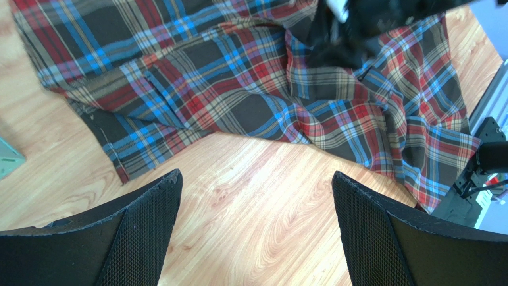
Robot self-check: advance 29 centimetres in gripper direction; still short of the shirt at pixel (238, 89)? (yes/no) -> No
Where does the shirt at pixel (238, 89) sit laterally compared with the fingertips, in centimetres? -> Left: 2.6 centimetres
